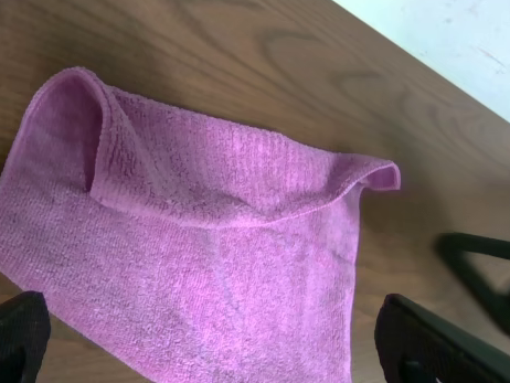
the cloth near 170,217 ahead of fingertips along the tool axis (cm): 11
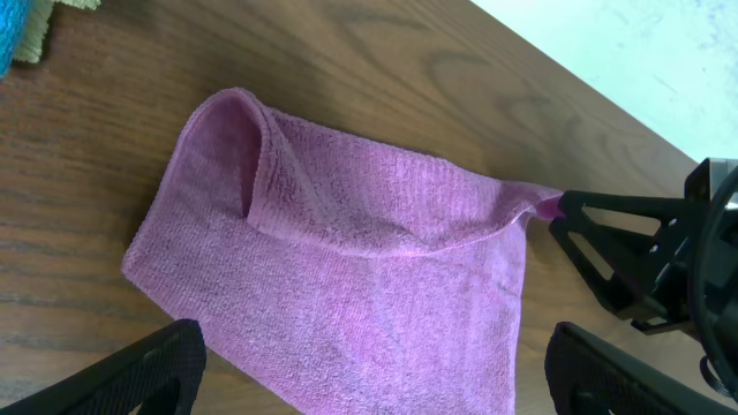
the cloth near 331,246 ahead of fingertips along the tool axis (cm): 12
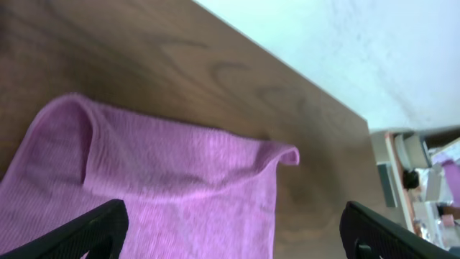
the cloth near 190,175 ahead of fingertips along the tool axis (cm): 14
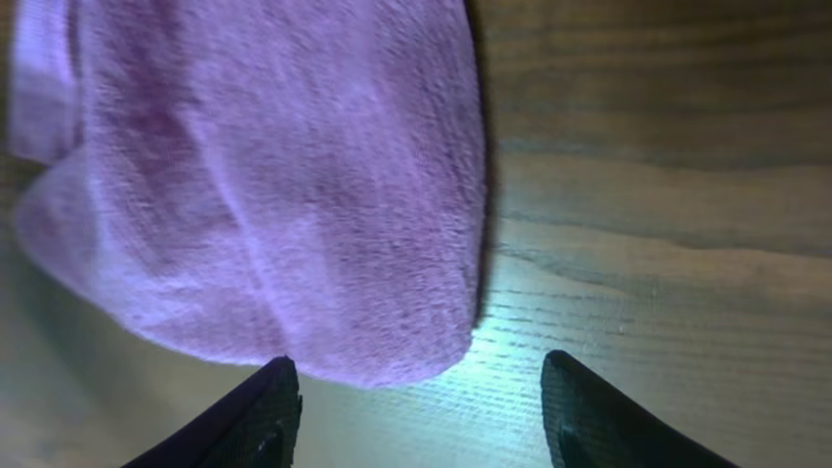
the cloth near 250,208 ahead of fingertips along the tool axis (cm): 11
